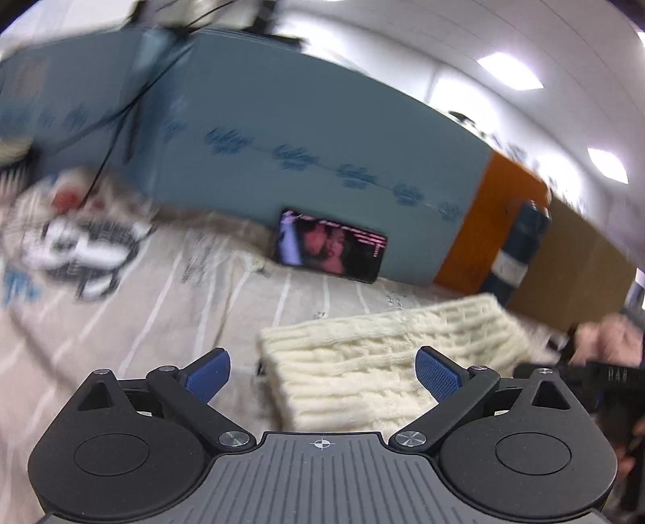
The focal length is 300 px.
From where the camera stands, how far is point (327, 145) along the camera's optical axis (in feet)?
1.191

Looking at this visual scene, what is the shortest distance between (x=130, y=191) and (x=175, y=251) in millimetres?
141

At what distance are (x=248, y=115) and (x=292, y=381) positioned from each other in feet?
1.021

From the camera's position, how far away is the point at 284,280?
346 mm

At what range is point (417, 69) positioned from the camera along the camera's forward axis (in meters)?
3.090

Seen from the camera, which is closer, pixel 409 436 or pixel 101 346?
pixel 409 436

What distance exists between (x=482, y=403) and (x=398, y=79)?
4.110 metres

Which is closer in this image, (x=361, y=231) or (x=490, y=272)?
(x=361, y=231)

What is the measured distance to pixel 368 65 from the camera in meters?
3.088

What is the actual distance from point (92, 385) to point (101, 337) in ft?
0.434

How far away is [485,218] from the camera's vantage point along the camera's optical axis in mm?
488

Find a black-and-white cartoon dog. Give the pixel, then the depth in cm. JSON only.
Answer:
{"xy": [81, 250], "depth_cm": 24.4}

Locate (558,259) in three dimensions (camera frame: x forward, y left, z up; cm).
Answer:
(52.7, -52.7, 4.1)

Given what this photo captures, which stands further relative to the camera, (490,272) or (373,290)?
(490,272)

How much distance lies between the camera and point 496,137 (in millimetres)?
3386

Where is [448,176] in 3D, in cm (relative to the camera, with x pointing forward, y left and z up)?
(42.5, -19.3, 15.8)

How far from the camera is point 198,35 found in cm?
25.1

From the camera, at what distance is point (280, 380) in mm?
159

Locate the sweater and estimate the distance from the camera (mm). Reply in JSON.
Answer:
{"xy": [386, 362], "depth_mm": 185}
